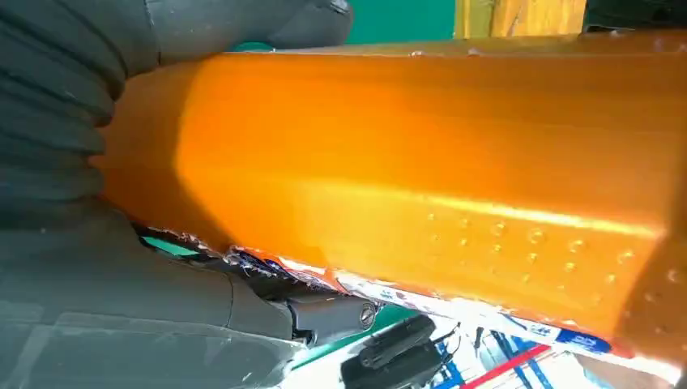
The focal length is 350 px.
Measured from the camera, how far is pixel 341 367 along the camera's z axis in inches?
34.81

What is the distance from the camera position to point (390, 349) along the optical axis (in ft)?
2.42

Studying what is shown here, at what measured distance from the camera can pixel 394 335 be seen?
2.492 ft
